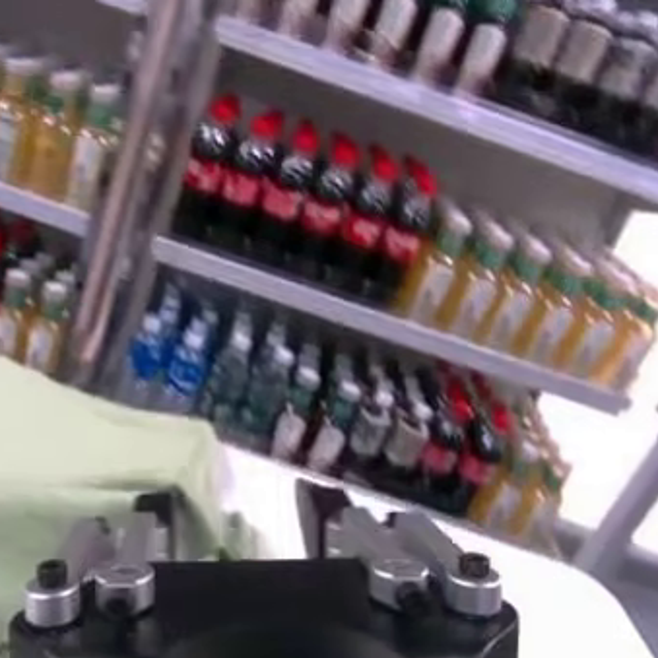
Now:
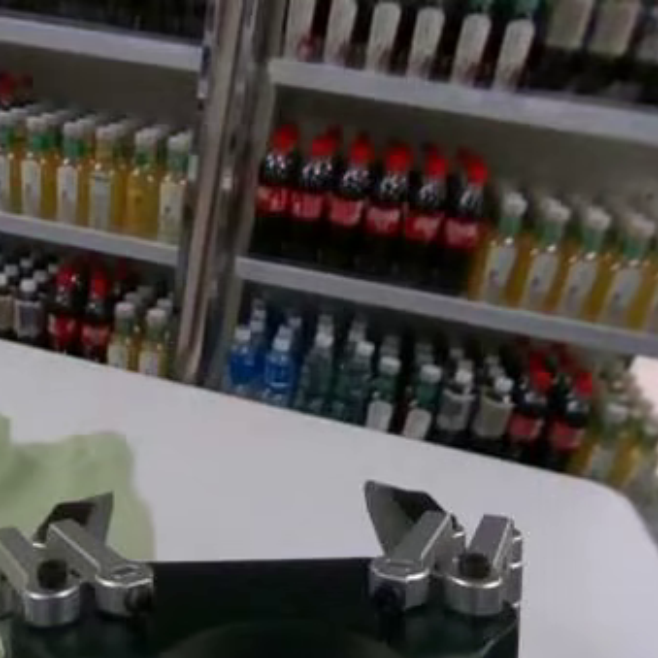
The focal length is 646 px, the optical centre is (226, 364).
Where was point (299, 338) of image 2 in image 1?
[213, 335]
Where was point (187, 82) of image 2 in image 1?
[120, 25]
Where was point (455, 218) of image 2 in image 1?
[396, 227]
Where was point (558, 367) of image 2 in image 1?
[475, 398]
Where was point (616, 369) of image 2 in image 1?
[526, 405]
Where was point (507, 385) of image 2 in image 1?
[425, 412]
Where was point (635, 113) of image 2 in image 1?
[588, 146]
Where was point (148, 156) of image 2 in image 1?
[65, 103]
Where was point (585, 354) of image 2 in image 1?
[500, 386]
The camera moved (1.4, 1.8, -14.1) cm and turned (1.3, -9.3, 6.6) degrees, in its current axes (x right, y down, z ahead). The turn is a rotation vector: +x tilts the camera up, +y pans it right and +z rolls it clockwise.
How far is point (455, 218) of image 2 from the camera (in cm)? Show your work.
Match in image 1: (396, 227)
Lens distortion: small
Without the rotation = (396, 227) rotated by (-1.3, 9.3, -6.6) degrees = (495, 209)
Parallax in x = 495 - 455 = 40 px
Pixels from centre = 495 - 226 = 269 px
Depth = (focal length × move right - pixels from centre × move ahead) / parallax = (646 × 1.4 - 269 × (-14.1)) / 40 = (904.4 - (-3792.9)) / 40 = 4697.3 / 40 = 117.4 cm
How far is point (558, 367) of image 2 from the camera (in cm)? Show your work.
Match in image 1: (475, 398)
Lens distortion: small
Without the rotation = (475, 398) rotated by (-1.3, 9.3, -6.6) degrees = (608, 378)
Parallax in x = 608 - 558 = 50 px
Pixels from centre = 608 - 226 = 382 px
Depth = (focal length × move right - pixels from centre × move ahead) / parallax = (646 × 1.4 - 382 × (-14.1)) / 50 = (904.4 - (-5386.2)) / 50 = 6290.6 / 50 = 125.8 cm
